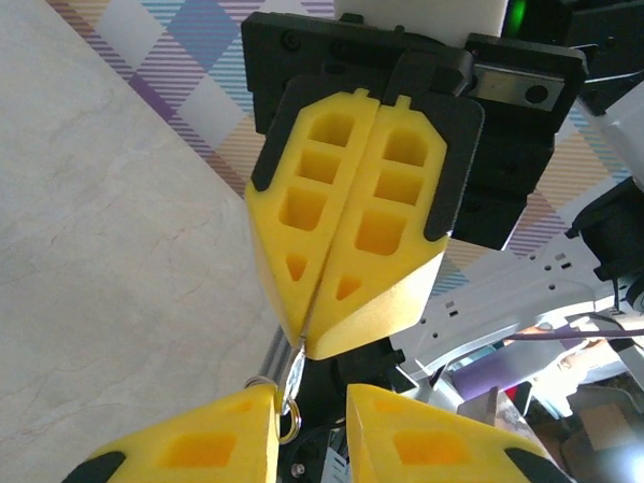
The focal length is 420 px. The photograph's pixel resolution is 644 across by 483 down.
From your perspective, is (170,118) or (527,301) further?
(170,118)

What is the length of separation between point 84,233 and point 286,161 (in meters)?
0.376

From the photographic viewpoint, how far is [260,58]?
0.135m

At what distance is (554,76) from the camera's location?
123 mm

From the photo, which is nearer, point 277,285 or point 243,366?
point 277,285

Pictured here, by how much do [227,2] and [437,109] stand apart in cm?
62.3

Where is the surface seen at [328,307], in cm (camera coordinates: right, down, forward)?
(0.1, 1.4, 9.3)

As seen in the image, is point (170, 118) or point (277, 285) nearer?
point (277, 285)

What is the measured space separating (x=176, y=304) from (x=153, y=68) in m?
0.435

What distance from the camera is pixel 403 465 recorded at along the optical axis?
0.061 m

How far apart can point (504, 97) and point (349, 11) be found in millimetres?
56

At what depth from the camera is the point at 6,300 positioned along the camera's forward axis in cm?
31.7

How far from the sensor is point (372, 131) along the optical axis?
0.352ft

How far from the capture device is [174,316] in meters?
0.430

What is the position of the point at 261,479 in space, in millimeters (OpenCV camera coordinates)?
(-9, 36, 63)

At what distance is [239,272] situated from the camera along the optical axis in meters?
0.553

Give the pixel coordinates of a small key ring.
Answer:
(285, 416)

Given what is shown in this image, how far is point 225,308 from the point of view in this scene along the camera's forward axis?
493 millimetres
